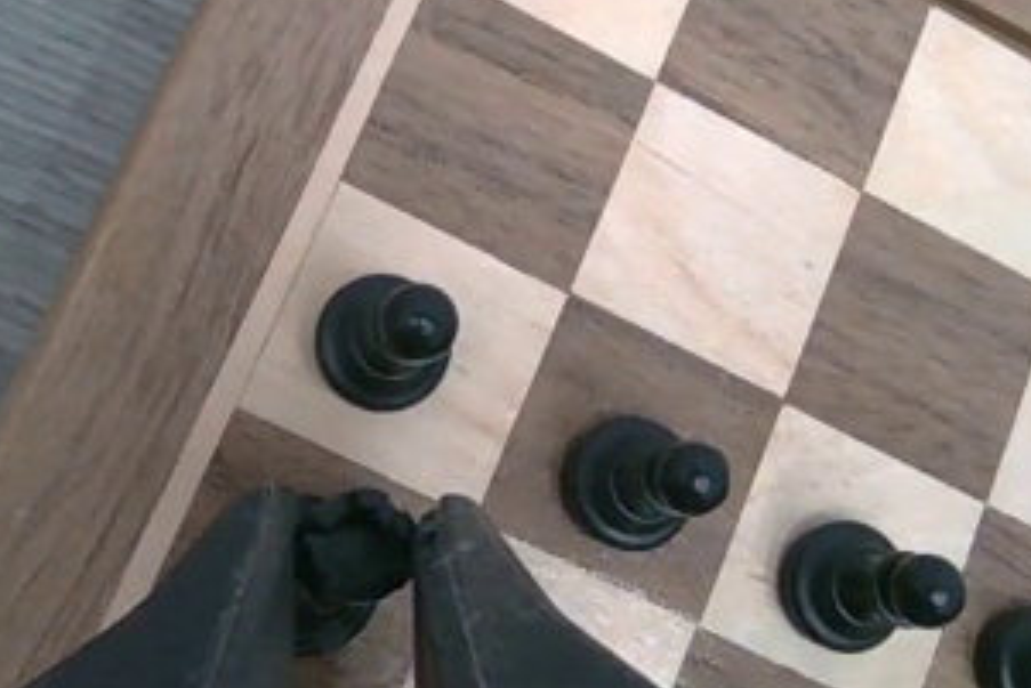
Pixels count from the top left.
Query: What is the depth value of the black pawn at <861, 590>?
Result: 17.2cm.
Query: Judging by the image, how wide do you think the black pawn at <861, 590> is?
Result: 1.3cm.
